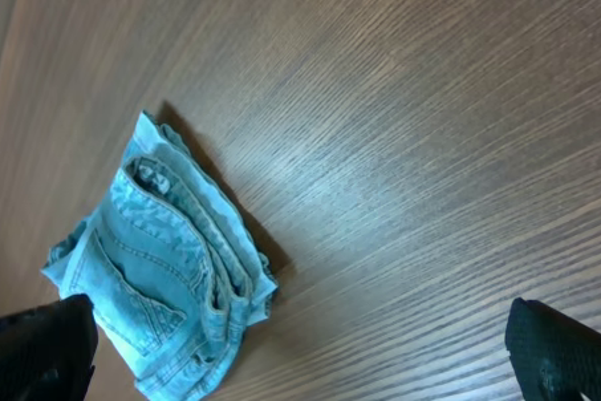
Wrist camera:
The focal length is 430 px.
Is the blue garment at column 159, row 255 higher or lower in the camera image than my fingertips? Higher
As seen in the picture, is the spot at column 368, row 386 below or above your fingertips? Below
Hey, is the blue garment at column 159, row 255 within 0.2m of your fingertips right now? Nope
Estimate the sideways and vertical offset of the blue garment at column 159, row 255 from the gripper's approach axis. 0.133m to the left, 0.160m down
